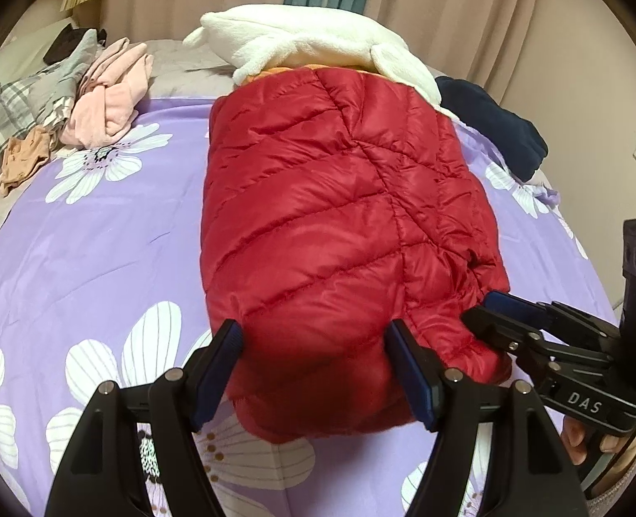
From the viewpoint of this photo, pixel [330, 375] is 10.4 centimetres away.
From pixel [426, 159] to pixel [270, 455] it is 23.8 centimetres.
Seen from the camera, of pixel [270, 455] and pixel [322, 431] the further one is pixel [270, 455].
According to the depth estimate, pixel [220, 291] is 12.5 centimetres from the camera.
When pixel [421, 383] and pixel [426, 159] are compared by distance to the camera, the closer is pixel [421, 383].
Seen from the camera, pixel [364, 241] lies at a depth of 11.8 centimetres.
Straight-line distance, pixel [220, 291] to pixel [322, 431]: 8.9 centimetres.
